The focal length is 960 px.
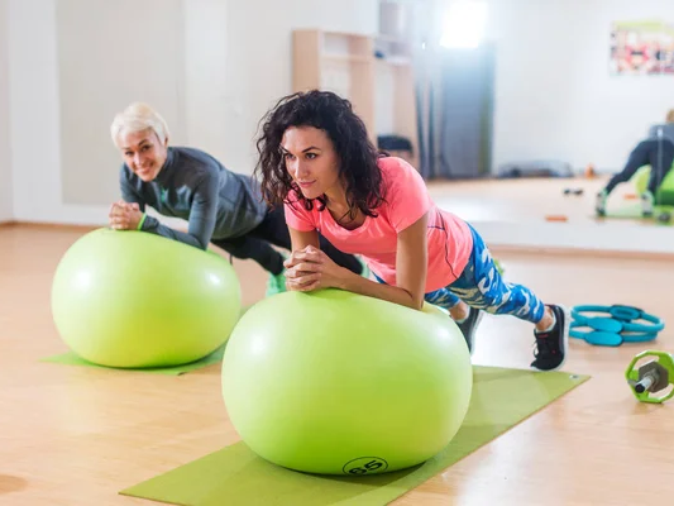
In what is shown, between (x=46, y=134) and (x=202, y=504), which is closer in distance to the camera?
(x=202, y=504)

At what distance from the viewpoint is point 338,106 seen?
2.34m

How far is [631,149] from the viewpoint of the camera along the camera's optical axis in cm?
614

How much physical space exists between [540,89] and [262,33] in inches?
79.2

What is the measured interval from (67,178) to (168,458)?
531 cm

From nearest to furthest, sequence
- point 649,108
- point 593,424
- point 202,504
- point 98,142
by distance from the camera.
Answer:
point 202,504 < point 593,424 < point 649,108 < point 98,142

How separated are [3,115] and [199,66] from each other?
185 cm

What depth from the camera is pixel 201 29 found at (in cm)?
666

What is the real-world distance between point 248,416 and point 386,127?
14.6 feet

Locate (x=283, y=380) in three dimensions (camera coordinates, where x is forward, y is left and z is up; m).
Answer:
(2.24, 0.12, -0.30)

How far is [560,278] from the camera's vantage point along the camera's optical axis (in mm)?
5322

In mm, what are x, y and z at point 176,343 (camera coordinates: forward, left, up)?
(3346, 561, -316)

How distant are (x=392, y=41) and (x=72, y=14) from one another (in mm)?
2423

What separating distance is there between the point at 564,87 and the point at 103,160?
3410 mm

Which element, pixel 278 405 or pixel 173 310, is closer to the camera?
pixel 278 405

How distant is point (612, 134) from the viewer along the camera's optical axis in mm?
6129

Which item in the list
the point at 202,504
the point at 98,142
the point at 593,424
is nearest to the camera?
the point at 202,504

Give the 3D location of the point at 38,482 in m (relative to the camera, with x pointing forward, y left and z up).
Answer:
(2.32, 0.72, -0.55)

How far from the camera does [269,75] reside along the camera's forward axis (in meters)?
6.87

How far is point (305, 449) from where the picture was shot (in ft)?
7.45

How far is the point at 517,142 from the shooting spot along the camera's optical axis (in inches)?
248

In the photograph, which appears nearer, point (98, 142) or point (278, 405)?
point (278, 405)

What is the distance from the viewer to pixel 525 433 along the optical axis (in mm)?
2722
